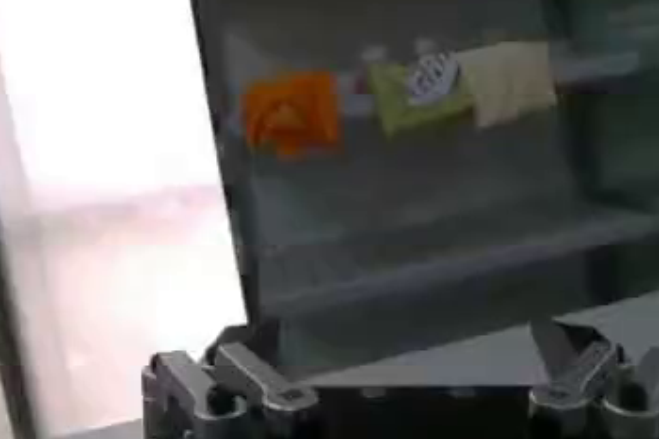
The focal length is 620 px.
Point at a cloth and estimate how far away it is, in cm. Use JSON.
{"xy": [503, 68], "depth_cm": 127.9}
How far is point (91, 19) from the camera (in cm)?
165.7
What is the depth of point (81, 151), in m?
1.686
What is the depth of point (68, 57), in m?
1.661
